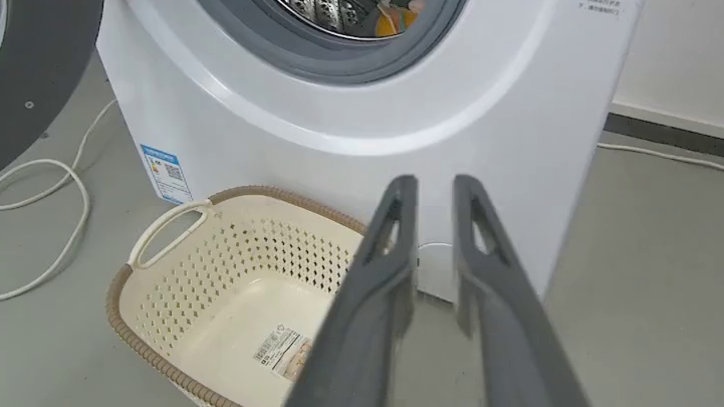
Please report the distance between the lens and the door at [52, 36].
The z-distance from the camera to the door at [52, 36] is 50.9 centimeters.
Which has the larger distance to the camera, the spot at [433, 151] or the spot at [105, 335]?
Out of the spot at [433, 151] and the spot at [105, 335], the one further from the camera is the spot at [105, 335].
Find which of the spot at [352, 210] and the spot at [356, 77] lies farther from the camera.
Of the spot at [352, 210] and the spot at [356, 77], the one farther from the camera is the spot at [352, 210].
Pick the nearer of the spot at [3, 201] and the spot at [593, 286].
Between the spot at [3, 201] and the spot at [593, 286], the lens is nearest to the spot at [593, 286].
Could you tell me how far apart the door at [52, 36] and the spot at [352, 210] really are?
A straight line from the door at [52, 36] to the spot at [352, 210] would be 36.4 centimeters long.
